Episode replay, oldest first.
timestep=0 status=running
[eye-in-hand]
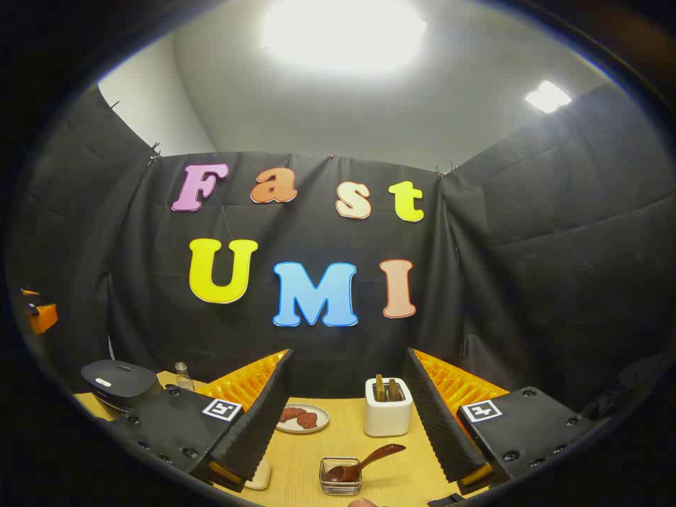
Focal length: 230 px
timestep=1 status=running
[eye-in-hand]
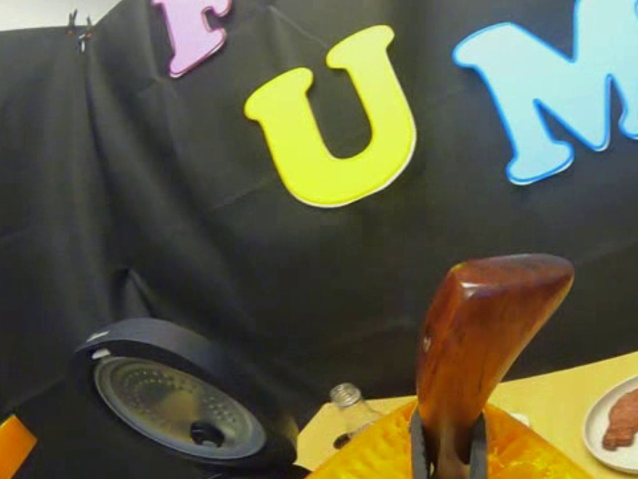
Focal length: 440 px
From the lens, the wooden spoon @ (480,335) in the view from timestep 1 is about 9.2 cm away.
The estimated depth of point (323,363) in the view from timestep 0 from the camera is 90.5 cm.
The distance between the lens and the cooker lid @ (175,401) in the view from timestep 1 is 42.6 cm.
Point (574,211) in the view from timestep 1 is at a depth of 64.1 cm.
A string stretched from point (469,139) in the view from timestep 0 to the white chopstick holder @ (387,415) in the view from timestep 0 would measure 323.0 cm.
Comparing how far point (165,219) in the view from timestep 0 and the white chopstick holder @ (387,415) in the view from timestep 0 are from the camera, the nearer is the white chopstick holder @ (387,415) in the view from timestep 0.
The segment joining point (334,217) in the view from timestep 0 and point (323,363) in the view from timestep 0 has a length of 81.4 cm.
